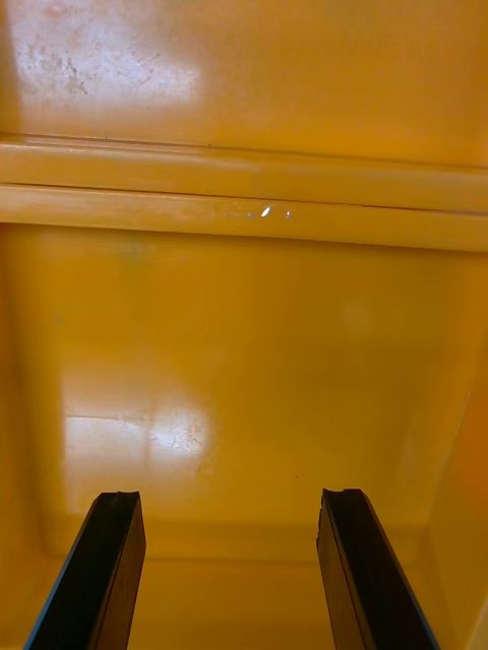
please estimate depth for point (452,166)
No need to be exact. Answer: 22 centimeters
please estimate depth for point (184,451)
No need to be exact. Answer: 28 centimeters
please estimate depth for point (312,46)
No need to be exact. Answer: 20 centimeters
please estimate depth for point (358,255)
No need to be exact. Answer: 23 centimeters
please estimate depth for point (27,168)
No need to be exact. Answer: 15 centimeters
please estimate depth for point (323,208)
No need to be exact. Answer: 16 centimeters
